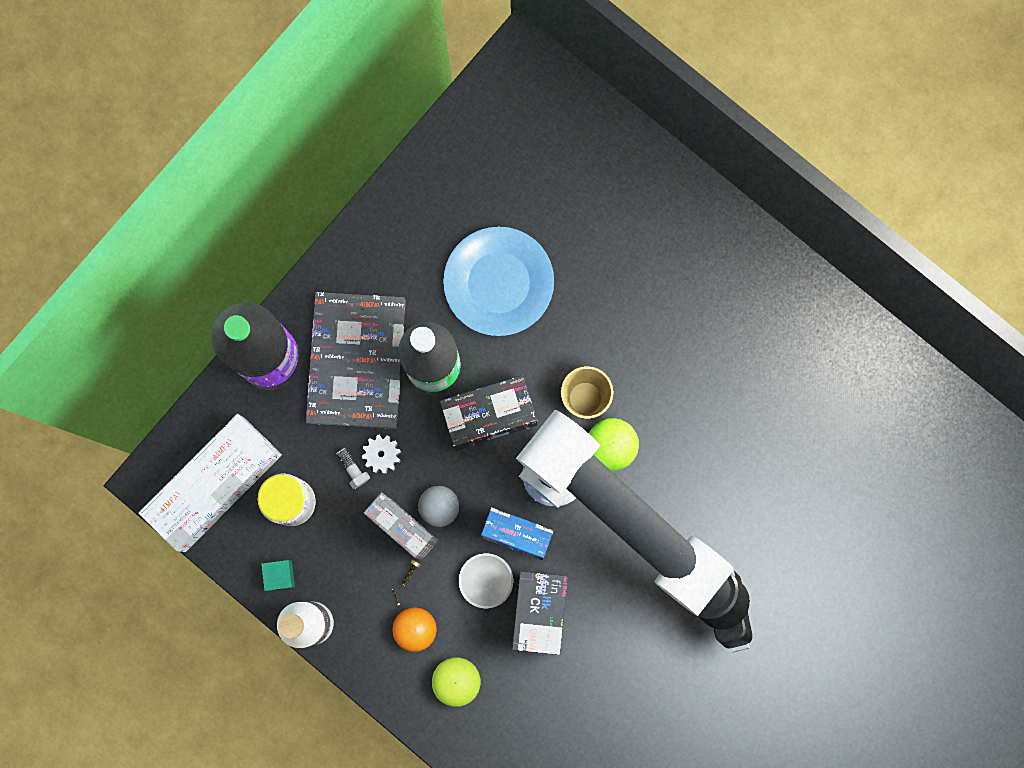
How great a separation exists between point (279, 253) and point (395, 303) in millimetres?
783

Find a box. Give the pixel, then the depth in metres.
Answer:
(540, 613), 2.400 metres

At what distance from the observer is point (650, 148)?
262.4cm

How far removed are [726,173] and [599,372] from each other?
1.132 ft

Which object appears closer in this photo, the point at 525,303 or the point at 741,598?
the point at 741,598

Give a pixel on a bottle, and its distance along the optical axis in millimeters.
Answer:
[430,358], 2357 millimeters

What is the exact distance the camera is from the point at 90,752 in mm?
3398

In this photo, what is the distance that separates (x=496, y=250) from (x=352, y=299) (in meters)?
0.215

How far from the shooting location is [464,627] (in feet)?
8.365

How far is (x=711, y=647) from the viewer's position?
254.4 cm

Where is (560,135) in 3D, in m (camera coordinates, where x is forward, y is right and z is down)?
(2.627, 0.069, -0.354)

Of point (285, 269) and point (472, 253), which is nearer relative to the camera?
point (472, 253)

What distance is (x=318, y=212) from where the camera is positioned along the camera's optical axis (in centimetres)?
334.3

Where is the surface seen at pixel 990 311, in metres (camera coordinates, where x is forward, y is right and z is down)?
(2.327, 0.604, -0.092)

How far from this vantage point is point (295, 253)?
3416 mm

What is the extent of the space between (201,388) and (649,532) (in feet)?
2.414

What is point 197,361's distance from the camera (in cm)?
336.5

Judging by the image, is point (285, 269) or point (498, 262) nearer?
point (498, 262)

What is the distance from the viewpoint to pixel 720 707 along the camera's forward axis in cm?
253.5
